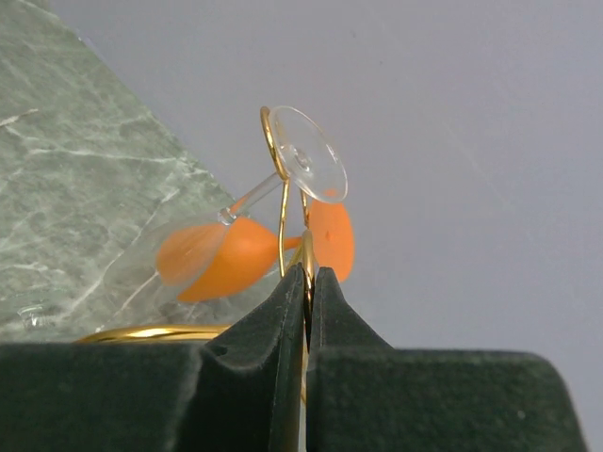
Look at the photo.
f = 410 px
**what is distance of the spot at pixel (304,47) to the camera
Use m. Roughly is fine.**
0.43 m.

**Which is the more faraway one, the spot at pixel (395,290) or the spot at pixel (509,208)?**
The spot at pixel (395,290).

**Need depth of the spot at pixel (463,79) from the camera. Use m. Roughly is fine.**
0.37 m.

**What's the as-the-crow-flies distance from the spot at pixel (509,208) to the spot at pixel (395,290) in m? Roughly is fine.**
0.20 m.

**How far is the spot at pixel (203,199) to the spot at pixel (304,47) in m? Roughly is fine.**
0.24 m.

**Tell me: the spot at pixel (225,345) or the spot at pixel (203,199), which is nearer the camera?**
The spot at pixel (225,345).

